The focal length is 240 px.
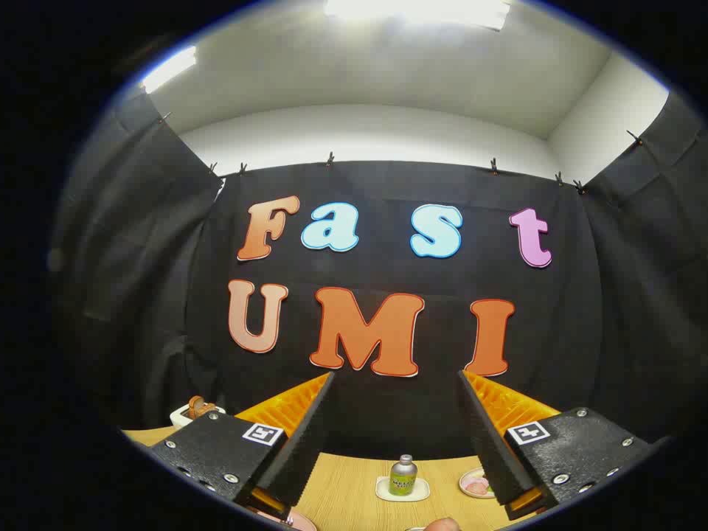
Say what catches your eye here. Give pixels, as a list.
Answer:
- pink-rimmed dish [474, 483]
- pale square coaster [386, 493]

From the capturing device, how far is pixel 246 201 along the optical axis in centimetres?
110.5

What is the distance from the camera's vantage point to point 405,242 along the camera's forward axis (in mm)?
835

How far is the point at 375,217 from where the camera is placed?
0.901m

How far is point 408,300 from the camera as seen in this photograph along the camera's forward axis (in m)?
0.755

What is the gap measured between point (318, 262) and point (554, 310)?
0.889 meters

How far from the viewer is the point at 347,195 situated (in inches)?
38.49

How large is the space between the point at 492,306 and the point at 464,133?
5.709ft

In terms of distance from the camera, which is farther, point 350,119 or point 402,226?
point 350,119

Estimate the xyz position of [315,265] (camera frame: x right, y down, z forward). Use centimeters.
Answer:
(-14.3, 0.1, 88.1)

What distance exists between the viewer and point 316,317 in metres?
0.808

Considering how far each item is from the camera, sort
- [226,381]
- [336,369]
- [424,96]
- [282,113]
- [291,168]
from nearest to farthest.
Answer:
1. [336,369]
2. [226,381]
3. [291,168]
4. [424,96]
5. [282,113]

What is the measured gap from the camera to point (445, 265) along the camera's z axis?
30.41 inches

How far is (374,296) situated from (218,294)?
0.686m

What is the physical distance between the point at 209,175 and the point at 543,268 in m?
1.706

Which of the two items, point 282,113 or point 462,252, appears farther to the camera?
point 282,113

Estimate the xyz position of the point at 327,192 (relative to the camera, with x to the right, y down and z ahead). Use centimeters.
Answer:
(-12.3, -36.4, 101.0)

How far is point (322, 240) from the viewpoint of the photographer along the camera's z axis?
2.990 feet
